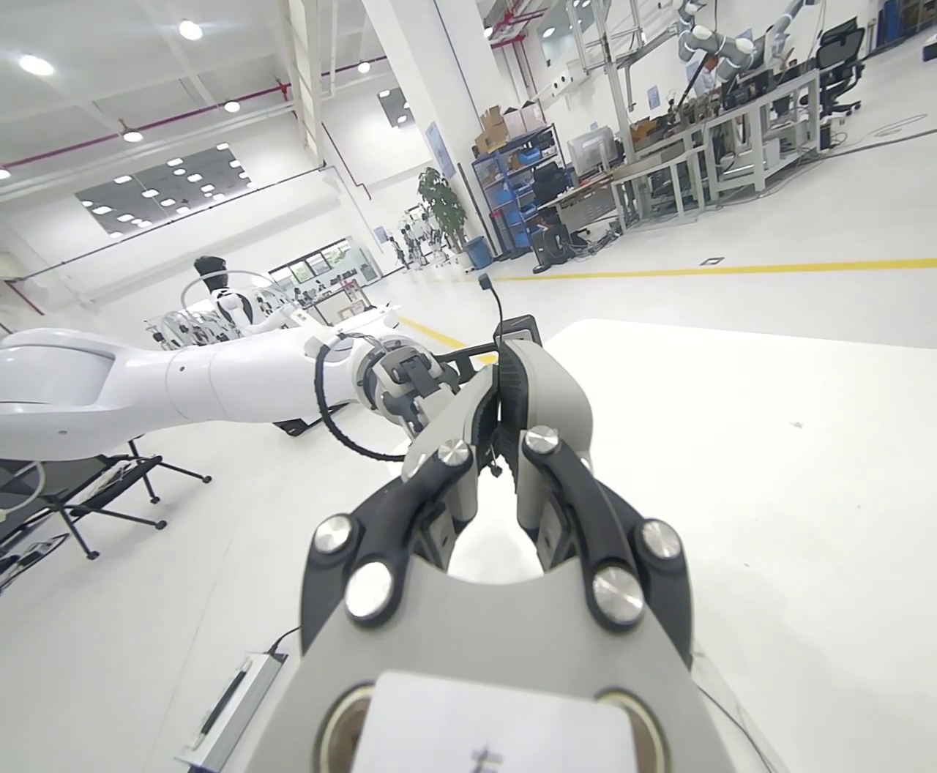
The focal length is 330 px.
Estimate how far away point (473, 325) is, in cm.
337.0
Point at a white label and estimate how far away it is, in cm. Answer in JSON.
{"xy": [424, 723], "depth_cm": 4.4}
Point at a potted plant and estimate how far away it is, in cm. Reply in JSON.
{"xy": [434, 189], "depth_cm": 514.1}
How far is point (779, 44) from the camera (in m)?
2.912
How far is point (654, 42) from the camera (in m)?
3.537
